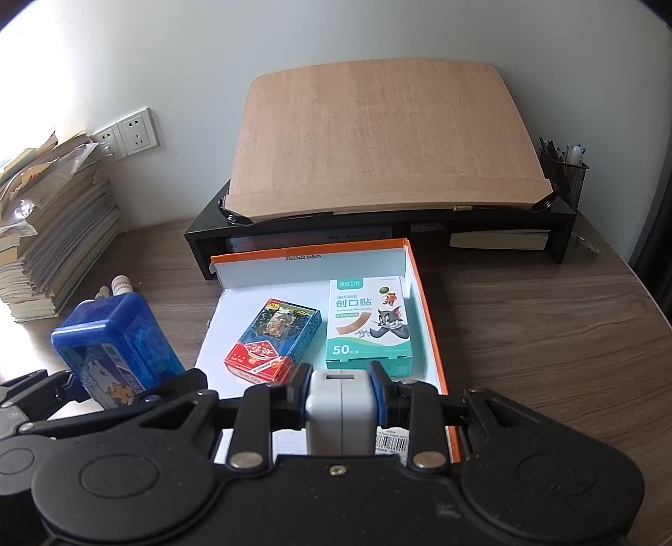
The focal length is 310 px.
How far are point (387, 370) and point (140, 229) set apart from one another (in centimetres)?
60.2

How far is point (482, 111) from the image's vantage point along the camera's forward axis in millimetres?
326

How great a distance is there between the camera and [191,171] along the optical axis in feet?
1.65

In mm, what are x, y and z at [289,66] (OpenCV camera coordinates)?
(-75, -344, 383)

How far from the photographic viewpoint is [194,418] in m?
0.07

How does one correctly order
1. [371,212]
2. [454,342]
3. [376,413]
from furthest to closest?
[371,212] > [454,342] > [376,413]

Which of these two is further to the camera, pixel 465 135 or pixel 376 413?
pixel 465 135

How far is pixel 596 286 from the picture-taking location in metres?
0.29

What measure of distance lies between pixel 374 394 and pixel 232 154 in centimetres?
50.9

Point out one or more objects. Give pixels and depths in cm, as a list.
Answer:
- tray [421,304]: 25.3 cm
- white charger [340,412]: 9.3 cm

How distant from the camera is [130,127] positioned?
432 millimetres

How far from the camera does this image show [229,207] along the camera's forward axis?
323 millimetres

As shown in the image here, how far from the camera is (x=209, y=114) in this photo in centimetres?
43.4

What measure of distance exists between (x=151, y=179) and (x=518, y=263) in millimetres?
647

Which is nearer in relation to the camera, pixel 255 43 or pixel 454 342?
pixel 454 342

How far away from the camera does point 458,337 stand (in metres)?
0.28

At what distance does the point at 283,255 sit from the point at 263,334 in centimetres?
9.7

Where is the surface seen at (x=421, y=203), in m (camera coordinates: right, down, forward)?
(0.083, -0.088, 0.296)
